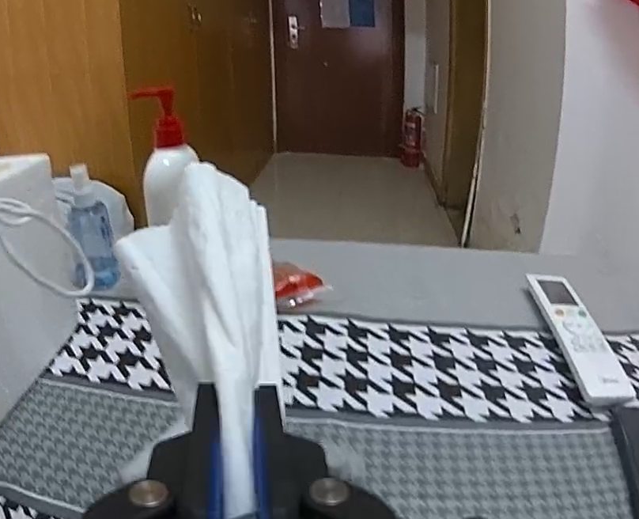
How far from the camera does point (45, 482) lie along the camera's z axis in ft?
0.792

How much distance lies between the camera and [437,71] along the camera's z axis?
298.0 centimetres

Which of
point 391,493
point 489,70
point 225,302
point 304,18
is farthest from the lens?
point 304,18

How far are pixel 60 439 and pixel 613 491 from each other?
14.68 inches

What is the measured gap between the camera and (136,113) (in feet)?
4.718

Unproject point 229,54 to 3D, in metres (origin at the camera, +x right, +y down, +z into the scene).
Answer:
(-0.458, -1.127, 2.455)

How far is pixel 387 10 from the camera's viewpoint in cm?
338.8

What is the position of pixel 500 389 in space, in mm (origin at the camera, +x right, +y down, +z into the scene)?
(142, 97, 346)

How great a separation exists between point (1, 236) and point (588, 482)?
41.8cm

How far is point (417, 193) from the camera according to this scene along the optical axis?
3.121m

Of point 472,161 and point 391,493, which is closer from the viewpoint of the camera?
point 391,493

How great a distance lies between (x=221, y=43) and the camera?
2.299 meters

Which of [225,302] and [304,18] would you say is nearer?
[225,302]

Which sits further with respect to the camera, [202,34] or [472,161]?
[472,161]

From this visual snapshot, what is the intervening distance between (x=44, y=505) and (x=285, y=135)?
3.845 metres

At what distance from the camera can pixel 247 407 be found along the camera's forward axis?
10.6cm

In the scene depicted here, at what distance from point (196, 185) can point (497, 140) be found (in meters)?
1.852

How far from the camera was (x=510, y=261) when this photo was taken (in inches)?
21.34

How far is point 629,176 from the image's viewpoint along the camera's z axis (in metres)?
1.198

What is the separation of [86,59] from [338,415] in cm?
142.5

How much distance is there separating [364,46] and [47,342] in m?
3.678

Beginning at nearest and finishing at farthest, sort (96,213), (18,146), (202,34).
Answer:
(96,213) → (18,146) → (202,34)

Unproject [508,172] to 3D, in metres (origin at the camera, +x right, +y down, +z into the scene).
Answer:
(0.694, -0.310, 1.647)
